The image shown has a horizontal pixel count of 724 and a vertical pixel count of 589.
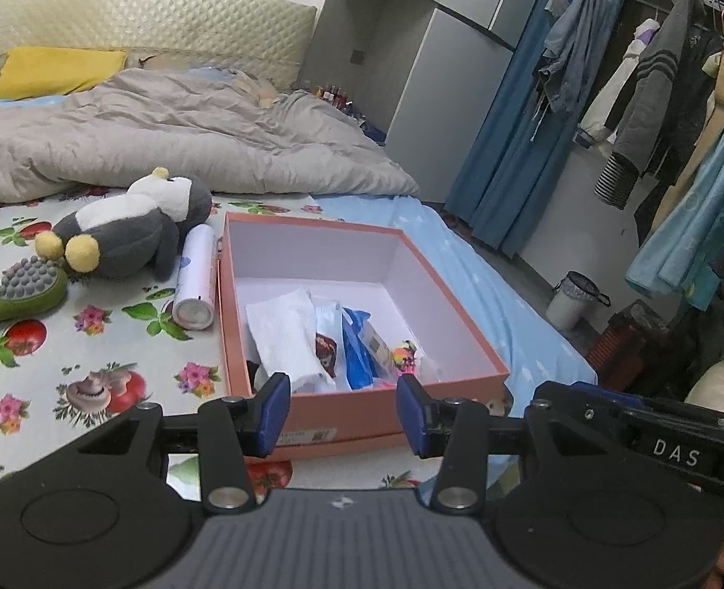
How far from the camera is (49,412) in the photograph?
0.321 metres

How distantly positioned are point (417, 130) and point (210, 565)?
7.729 feet

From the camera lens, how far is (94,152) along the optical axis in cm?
62.4

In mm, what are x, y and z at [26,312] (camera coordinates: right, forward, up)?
(-461, 388, -25)

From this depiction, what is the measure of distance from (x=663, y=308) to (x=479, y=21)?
6.248ft

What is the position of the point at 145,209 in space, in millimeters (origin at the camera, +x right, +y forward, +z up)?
(-327, 517, 129)

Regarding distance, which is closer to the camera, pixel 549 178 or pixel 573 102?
pixel 573 102

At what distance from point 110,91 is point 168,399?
1.108 meters

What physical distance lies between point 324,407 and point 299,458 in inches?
3.81

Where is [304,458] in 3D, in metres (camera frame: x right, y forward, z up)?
(-0.063, 0.406, -0.183)

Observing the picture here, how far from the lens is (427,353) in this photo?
602 mm

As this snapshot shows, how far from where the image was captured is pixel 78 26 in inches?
45.07

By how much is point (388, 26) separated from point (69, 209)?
2.071m

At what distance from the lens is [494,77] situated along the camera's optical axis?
2.124m

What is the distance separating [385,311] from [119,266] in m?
0.437

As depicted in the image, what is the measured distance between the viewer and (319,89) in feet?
6.618

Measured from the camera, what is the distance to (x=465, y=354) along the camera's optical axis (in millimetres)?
520

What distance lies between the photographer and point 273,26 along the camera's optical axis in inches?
66.68

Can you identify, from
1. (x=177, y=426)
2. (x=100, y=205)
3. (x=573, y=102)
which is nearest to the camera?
(x=177, y=426)

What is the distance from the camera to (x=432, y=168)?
2.424 metres

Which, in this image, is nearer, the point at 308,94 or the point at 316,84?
the point at 308,94

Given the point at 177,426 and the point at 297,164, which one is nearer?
the point at 177,426

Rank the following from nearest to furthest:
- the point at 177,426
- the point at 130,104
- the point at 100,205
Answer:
the point at 177,426
the point at 100,205
the point at 130,104
